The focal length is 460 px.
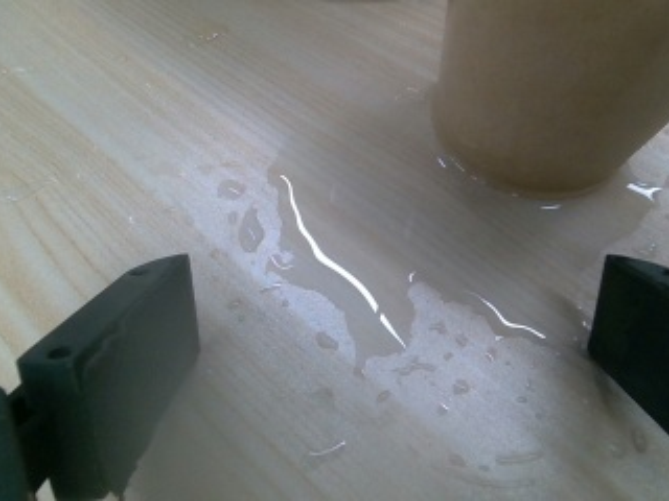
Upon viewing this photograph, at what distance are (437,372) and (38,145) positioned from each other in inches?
4.90

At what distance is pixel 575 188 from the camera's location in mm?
114

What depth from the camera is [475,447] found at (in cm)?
8.9

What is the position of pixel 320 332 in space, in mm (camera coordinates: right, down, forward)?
(-3, 18, 101)

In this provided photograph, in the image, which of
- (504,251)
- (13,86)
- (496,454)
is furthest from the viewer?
(13,86)

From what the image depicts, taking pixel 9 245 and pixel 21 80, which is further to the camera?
pixel 21 80

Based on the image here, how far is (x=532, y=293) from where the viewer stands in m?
0.10

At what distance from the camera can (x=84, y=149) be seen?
12.9cm

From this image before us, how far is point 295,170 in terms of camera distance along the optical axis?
12.3 cm

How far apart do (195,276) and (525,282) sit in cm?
7.8

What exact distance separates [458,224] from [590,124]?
37 millimetres

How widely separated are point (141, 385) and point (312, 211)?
6.0cm

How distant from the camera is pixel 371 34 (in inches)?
5.85

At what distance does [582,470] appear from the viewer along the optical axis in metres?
0.09

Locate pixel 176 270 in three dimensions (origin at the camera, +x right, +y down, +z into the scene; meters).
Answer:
(-0.027, 0.003, 0.081)

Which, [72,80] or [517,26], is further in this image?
[72,80]

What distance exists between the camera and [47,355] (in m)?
0.06
